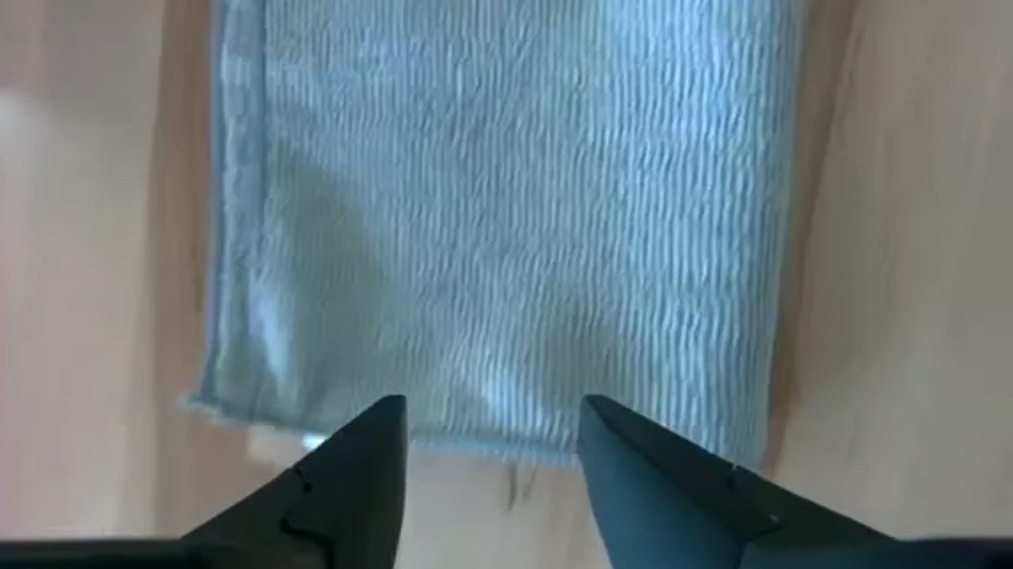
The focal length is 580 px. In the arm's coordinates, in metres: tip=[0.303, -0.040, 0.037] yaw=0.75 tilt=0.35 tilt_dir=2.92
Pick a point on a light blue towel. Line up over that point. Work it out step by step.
Light blue towel: pixel (502, 171)
Spot straight below the gripper: (524, 380)
Gap right in the image: about -0.006 m
Gap up in the image: about 0.058 m
Image right, in the arm's axes = (cos(yaw), sin(yaw)) = (cos(0.75), sin(0.75)) = (0.732, 0.682)
Image up, in the arm's axes = (-sin(yaw), cos(yaw)) = (-0.682, 0.732)
Move = gap right * image right + gap up * image up = -0.006 * (0.732, 0.682) + 0.058 * (-0.682, 0.732) = (-0.044, 0.038) m
Goal = tip + move = (0.303, -0.040) + (-0.044, 0.038) = (0.259, -0.002) m
Distance to move = sqrt((-0.044)^2 + 0.038^2) = 0.058 m
Lined up before moving (within 0.02 m)? 0.058 >= 0.02, so no
